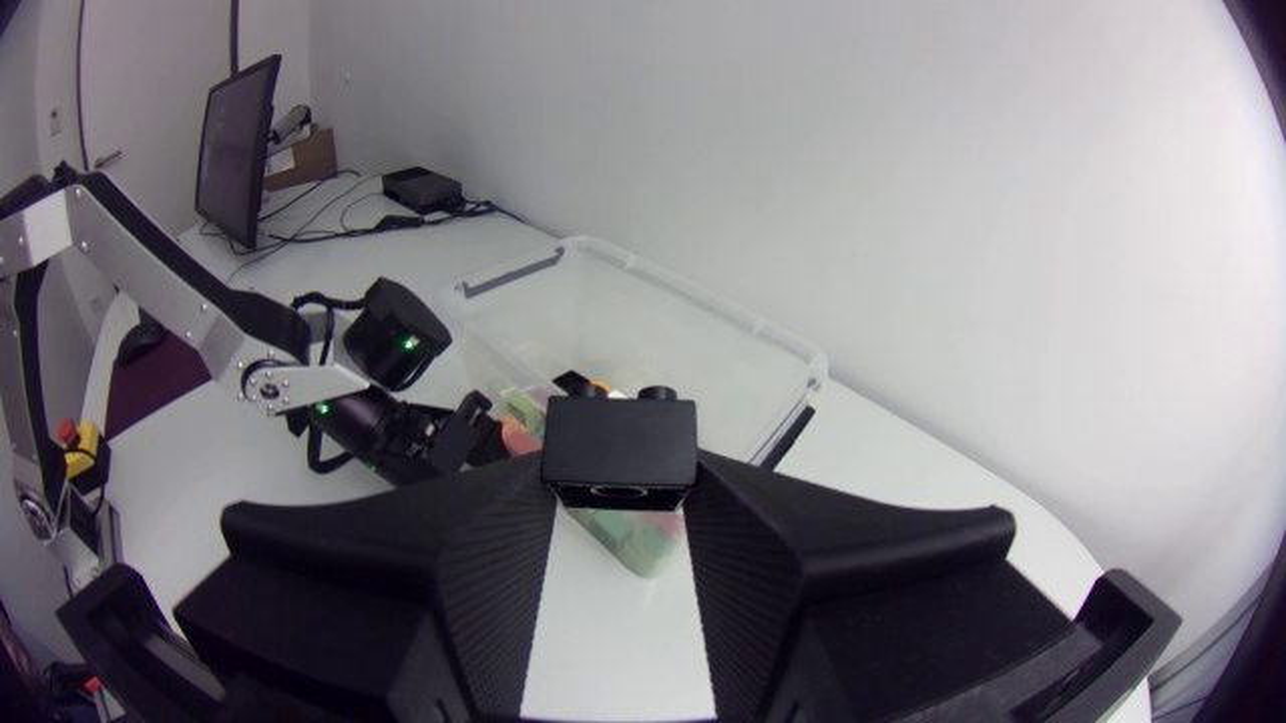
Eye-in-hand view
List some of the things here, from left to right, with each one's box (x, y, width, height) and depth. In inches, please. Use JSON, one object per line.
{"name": "brown cardboard box", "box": [263, 127, 75, 64], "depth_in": 65.5}
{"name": "clear plastic storage bin", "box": [436, 237, 390, 337], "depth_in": 19.1}

